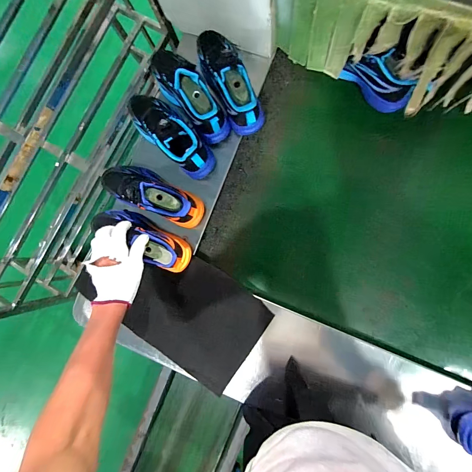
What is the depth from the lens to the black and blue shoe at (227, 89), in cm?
61.5
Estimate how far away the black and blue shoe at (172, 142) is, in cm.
62.7
